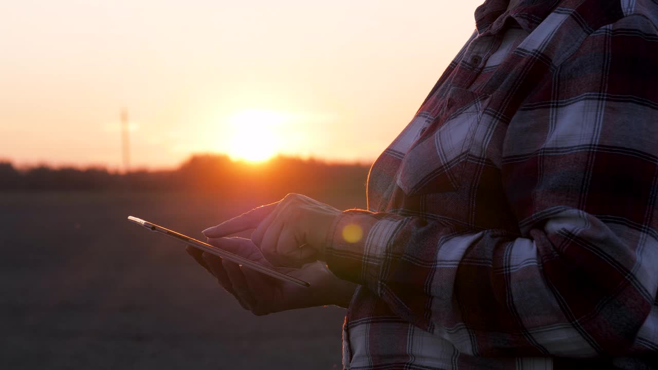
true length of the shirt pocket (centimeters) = 14
